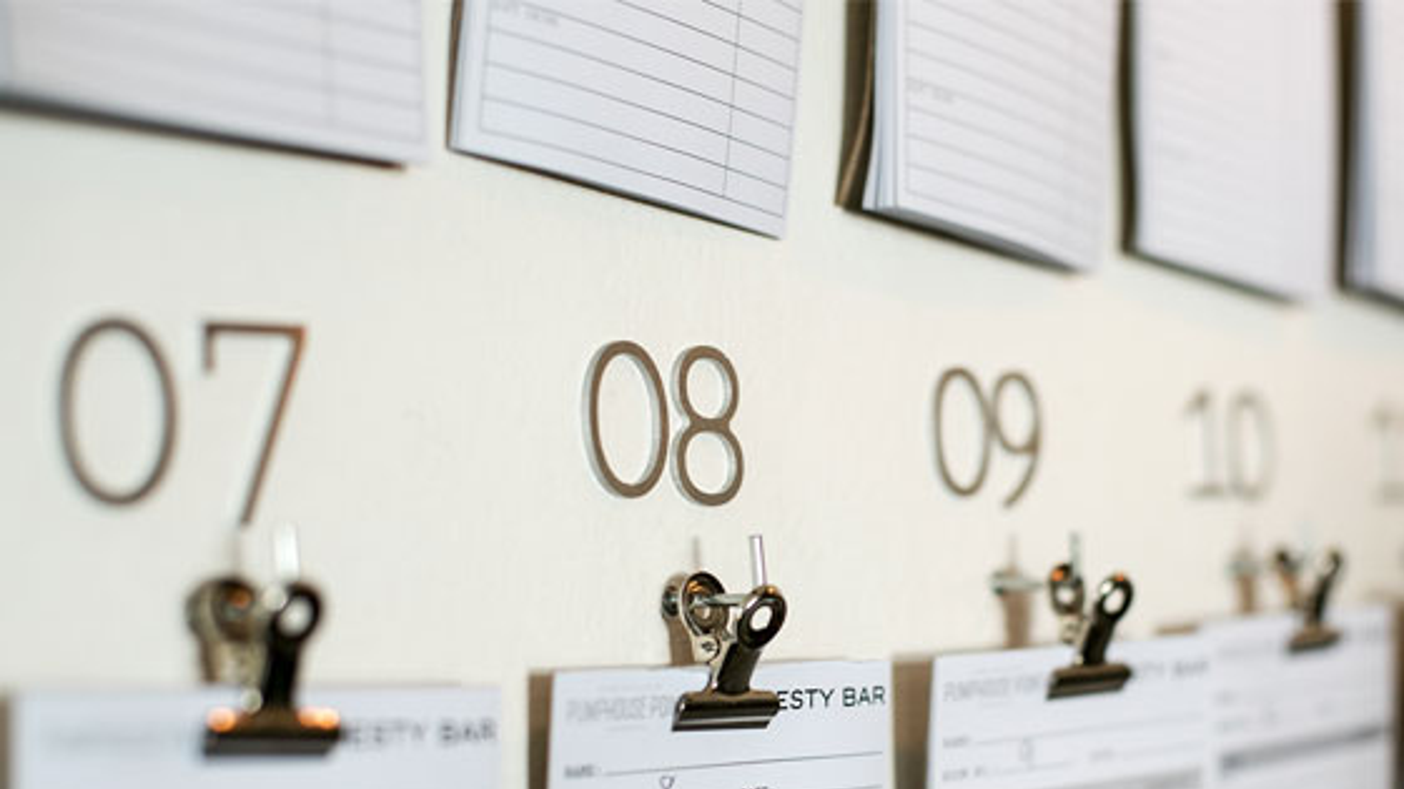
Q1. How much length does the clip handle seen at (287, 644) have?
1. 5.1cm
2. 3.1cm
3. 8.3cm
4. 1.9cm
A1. 2.

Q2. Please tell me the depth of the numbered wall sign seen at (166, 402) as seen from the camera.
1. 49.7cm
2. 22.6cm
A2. 1.

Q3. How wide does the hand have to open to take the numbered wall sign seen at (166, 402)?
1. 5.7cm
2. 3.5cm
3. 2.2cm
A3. 1.

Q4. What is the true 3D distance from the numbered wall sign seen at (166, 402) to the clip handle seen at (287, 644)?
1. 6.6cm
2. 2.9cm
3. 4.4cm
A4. 1.

